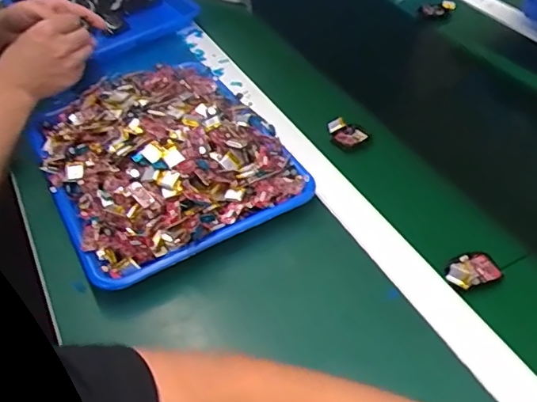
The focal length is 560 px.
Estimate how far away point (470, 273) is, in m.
0.534
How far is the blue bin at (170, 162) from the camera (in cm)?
64.9
